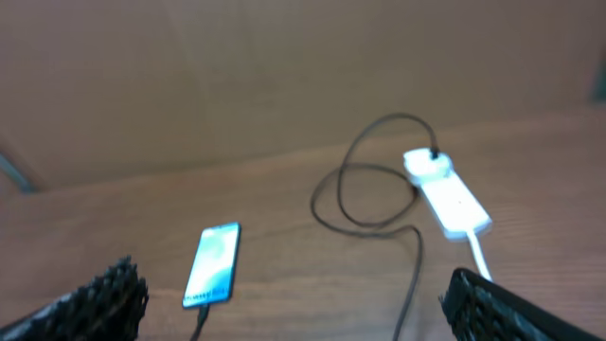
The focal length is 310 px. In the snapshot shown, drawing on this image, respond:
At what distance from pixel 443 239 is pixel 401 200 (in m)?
0.103

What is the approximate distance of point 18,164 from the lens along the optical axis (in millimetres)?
899

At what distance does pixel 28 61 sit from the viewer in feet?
2.295

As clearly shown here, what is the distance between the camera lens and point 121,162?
0.843 metres

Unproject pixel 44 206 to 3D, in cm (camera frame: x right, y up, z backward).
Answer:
(-71.1, -10.2, -84.4)

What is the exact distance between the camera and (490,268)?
387mm

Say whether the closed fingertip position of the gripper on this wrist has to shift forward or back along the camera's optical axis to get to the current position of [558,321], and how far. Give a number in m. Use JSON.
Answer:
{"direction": "back", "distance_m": 0.032}

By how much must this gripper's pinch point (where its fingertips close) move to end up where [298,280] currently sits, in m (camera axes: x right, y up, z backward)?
(-0.002, -0.126, -0.349)

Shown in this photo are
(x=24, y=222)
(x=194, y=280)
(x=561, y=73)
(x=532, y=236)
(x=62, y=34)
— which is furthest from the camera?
(x=24, y=222)

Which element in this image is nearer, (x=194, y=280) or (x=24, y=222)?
(x=194, y=280)

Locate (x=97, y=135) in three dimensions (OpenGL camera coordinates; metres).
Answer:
(-0.535, 0.088, -0.802)

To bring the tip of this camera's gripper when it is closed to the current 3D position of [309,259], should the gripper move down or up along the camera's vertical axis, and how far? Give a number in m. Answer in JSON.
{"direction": "down", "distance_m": 0.103}

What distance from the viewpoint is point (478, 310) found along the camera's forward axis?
8.0cm

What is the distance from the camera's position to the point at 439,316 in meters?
0.355

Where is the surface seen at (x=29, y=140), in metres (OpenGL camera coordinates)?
(-0.746, 0.079, -0.839)

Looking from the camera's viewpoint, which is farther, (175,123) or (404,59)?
(175,123)

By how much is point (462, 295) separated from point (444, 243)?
387 mm

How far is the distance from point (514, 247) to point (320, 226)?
0.276 m

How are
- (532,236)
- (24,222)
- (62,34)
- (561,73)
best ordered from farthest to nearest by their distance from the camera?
(24,222) > (62,34) > (561,73) > (532,236)

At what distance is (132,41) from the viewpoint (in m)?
0.647

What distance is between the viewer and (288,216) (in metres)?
0.564

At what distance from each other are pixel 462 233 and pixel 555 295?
117 mm

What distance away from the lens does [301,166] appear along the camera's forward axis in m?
0.691

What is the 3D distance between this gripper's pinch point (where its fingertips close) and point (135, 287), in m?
0.047

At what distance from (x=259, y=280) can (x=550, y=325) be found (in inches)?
17.15

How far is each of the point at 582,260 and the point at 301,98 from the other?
21.00 inches

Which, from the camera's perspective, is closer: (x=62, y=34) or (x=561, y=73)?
(x=561, y=73)
